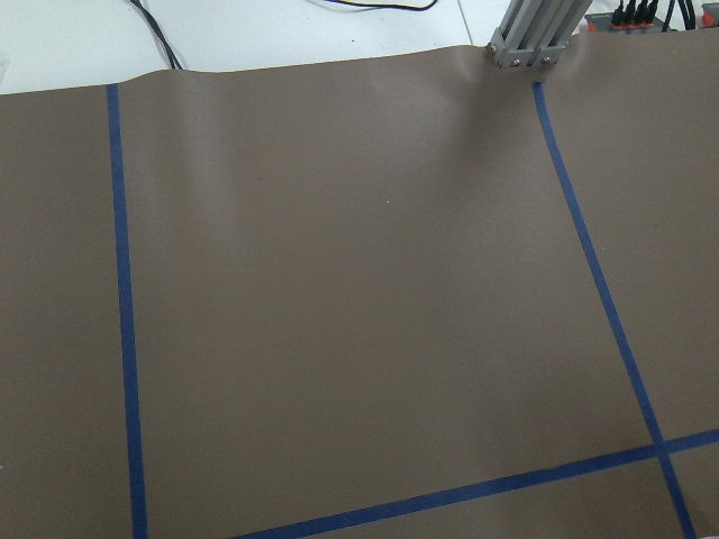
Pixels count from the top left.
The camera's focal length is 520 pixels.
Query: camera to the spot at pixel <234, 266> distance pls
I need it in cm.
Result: 43.3 cm
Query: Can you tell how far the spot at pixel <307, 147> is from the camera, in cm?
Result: 47.4 cm
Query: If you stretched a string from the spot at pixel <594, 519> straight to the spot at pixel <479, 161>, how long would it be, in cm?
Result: 31.3 cm
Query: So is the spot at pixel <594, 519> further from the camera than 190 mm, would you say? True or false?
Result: true
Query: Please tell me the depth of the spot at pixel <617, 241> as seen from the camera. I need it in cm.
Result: 47.4 cm
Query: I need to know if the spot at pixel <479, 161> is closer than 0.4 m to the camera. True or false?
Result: false
